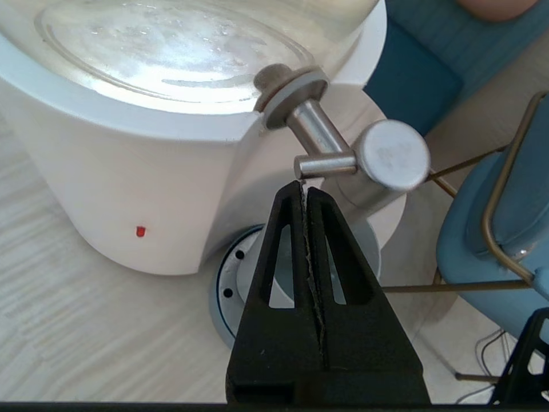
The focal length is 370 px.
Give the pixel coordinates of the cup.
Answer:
(367,250)

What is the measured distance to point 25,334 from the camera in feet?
1.01

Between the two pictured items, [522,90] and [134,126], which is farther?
[522,90]

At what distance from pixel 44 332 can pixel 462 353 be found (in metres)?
1.18

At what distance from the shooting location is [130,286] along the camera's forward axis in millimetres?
344

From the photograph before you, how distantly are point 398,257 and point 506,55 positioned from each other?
656 mm

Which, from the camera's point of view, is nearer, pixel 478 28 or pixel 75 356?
pixel 75 356

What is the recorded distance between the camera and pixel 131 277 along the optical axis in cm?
34.8

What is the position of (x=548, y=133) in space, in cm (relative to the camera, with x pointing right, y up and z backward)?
(51.4, 13.6, -70.7)

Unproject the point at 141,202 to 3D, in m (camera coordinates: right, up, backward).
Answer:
(-0.072, 0.002, -0.200)

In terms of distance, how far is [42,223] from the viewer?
1.127 ft

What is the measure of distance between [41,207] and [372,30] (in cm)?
32.6

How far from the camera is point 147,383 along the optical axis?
12.40 inches

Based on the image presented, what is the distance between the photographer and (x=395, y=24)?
1.12 m

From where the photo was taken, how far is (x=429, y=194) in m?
1.41

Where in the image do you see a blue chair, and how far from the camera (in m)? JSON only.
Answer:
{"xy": [546, 201], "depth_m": 0.597}

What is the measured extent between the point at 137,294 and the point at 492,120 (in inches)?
47.08

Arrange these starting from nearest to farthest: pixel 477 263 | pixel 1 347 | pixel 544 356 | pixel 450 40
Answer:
pixel 1 347 < pixel 544 356 < pixel 477 263 < pixel 450 40

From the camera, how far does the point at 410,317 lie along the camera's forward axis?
1134 mm
